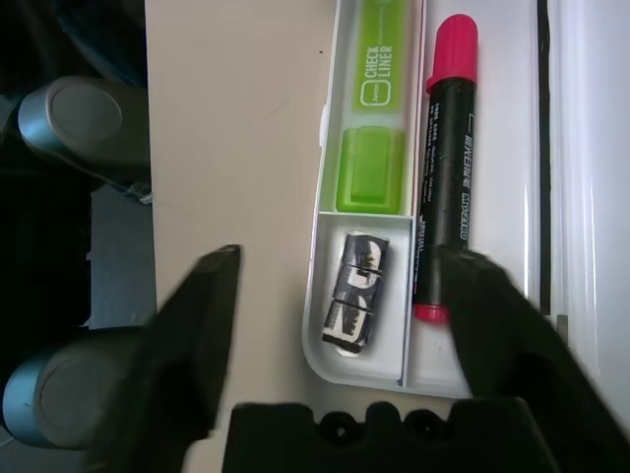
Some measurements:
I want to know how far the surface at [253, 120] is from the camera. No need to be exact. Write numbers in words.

Eighteen centimetres

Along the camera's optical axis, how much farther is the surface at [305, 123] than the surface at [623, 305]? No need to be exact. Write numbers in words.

Six centimetres

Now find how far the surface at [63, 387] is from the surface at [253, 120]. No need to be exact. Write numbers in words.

Twenty-six centimetres

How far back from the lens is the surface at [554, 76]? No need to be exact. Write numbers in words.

Fifteen centimetres

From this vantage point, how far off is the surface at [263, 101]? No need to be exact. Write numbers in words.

Eighteen centimetres

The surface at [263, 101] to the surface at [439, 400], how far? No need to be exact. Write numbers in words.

Fourteen centimetres

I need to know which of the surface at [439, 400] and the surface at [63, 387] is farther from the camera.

The surface at [63, 387]

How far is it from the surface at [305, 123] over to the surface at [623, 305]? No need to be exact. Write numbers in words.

Thirteen centimetres

